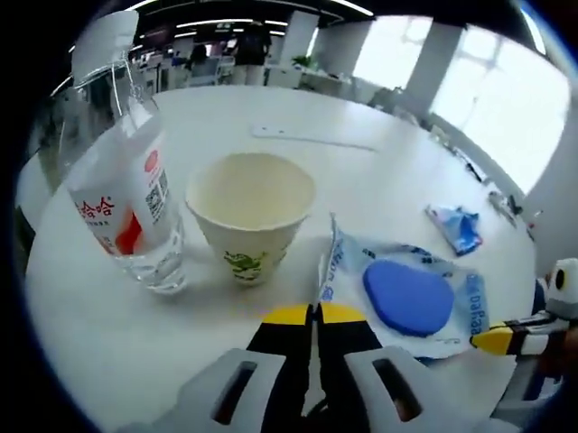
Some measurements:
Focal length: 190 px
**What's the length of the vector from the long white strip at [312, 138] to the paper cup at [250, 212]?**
Around 10.8 in.

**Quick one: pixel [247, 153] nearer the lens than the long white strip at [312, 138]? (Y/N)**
Y.

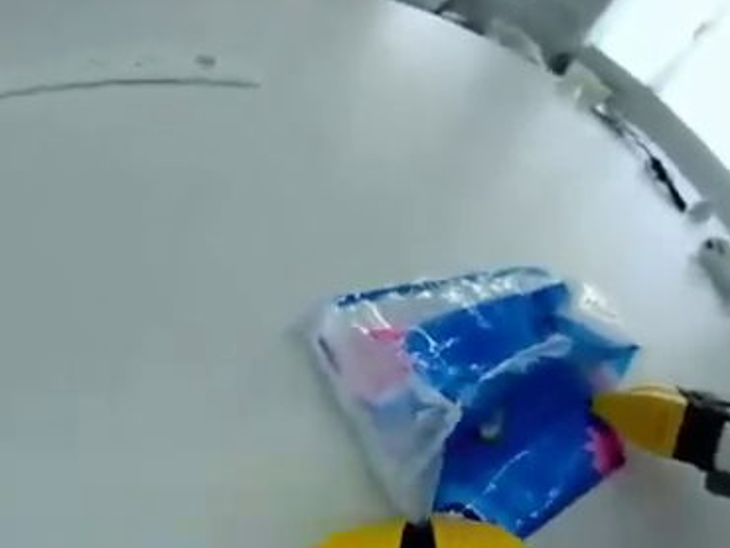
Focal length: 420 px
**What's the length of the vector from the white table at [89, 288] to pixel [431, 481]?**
Around 5.2 in.

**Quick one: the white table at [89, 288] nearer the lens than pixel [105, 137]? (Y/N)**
Y.

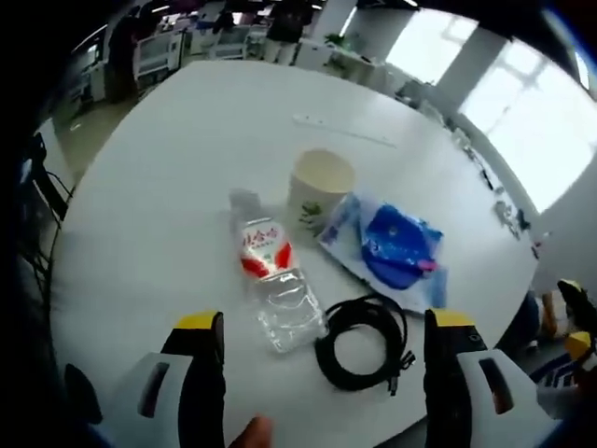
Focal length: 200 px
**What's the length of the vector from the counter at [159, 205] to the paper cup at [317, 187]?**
Around 8.2 in.

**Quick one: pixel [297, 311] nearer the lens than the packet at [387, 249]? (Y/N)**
Y.

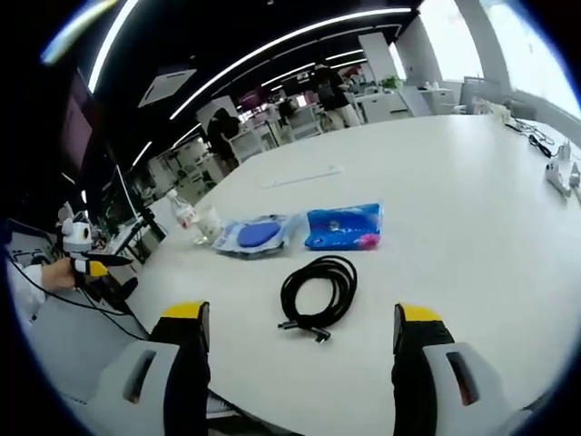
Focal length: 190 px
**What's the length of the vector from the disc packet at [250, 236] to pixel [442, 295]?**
Around 14.9 in.

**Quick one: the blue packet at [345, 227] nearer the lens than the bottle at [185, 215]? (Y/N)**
Y.

